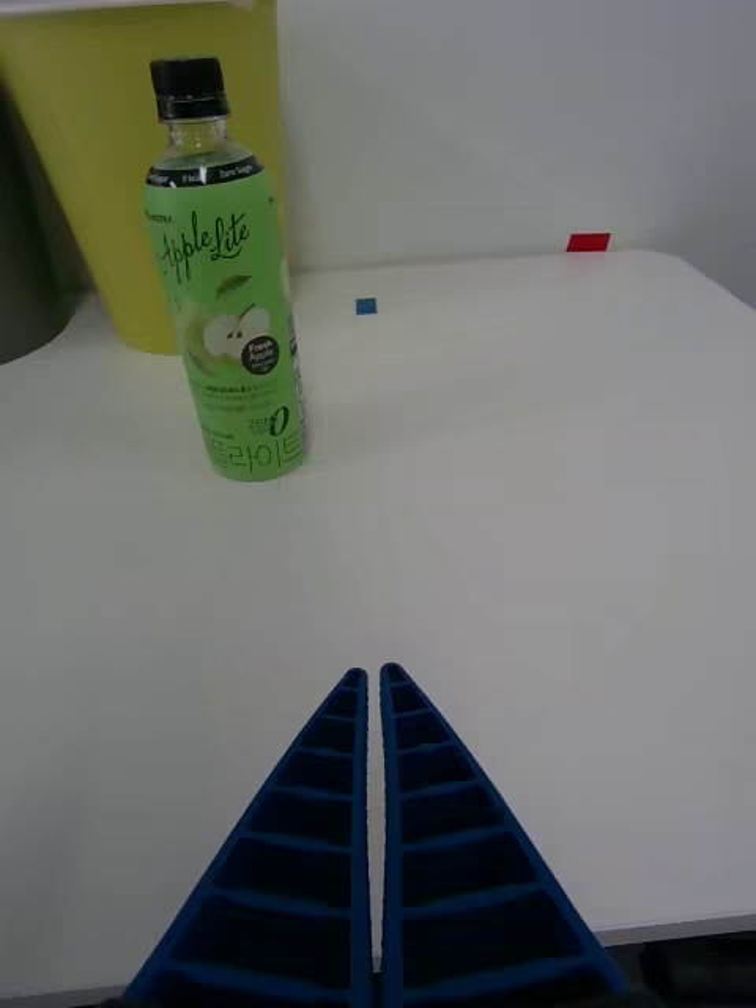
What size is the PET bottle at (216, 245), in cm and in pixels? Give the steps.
True span ~ 20.2 cm
Endpoints: (193, 60), (247, 481)
Apparent span = sqrt((247 - 193)**2 + (481 - 60)**2) = 424 px
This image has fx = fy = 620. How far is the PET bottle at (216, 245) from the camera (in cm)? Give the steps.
Distance = focal length * true span / apparent span = 620 * 20.2 / 424 = 29.5 cm
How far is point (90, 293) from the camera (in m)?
0.634
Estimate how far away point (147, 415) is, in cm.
43.6
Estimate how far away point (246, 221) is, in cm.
27.8
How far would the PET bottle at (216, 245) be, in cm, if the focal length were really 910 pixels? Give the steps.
Distance = focal length * true span / apparent span = 910 * 20.2 / 424 = 43.4 cm
